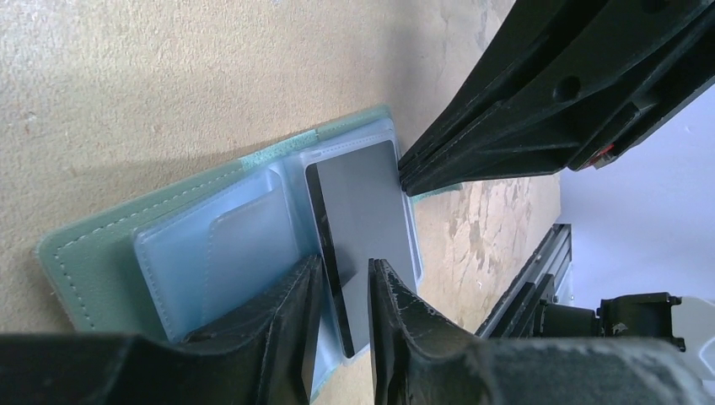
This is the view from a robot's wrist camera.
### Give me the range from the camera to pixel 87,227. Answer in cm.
~9.2 cm

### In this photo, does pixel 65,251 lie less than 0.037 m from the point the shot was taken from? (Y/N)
N

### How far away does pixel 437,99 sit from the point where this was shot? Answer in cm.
~25.1 cm

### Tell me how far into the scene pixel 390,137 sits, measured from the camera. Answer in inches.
~7.1 in

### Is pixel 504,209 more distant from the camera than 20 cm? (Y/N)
Y

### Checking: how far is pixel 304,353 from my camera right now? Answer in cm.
~11.0 cm

